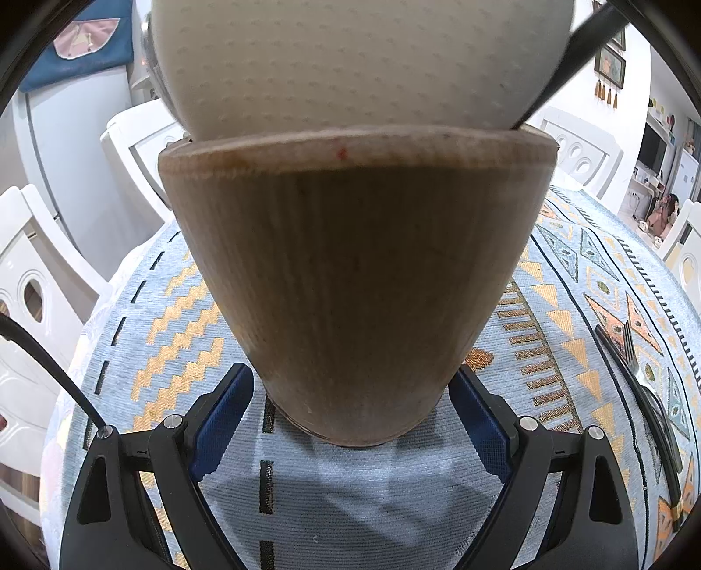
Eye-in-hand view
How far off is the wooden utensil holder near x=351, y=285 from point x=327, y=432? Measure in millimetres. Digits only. 78
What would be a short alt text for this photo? Gripper facing a brown container on a patterned tablecloth
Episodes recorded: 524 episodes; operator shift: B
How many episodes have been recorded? 524 episodes
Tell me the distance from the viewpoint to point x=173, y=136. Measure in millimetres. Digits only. 369
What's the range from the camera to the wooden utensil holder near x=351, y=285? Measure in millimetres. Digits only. 51
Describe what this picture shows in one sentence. A black two-fingered gripper reaches toward a brown, tapered wooden-looking container on a table with a blue patterned cloth, with white chairs around it.
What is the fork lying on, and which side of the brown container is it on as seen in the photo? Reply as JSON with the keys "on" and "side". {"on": "patterned tablecloth", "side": "right"}
